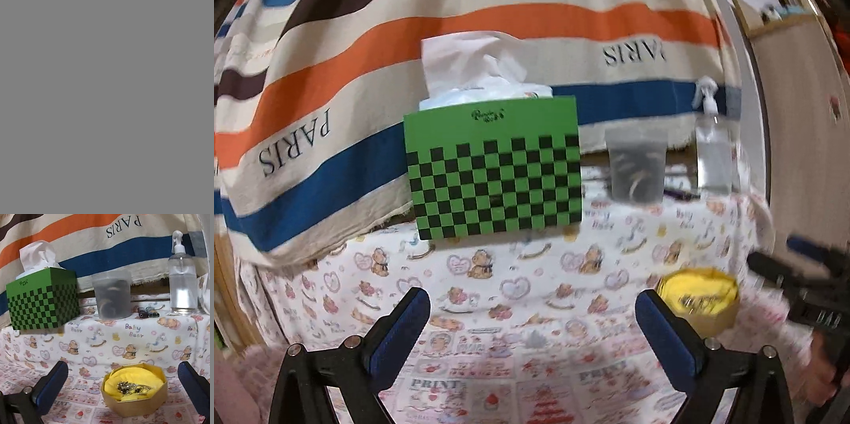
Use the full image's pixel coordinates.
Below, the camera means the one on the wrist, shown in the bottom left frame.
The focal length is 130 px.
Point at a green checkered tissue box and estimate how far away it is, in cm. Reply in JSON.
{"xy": [44, 302], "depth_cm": 23.9}
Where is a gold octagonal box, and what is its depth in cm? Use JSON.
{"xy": [135, 401], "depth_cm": 16.9}
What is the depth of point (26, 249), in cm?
25.1
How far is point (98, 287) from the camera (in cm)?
26.8
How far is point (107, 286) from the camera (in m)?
0.26
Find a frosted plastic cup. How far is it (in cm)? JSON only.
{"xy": [112, 294], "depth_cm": 26.7}
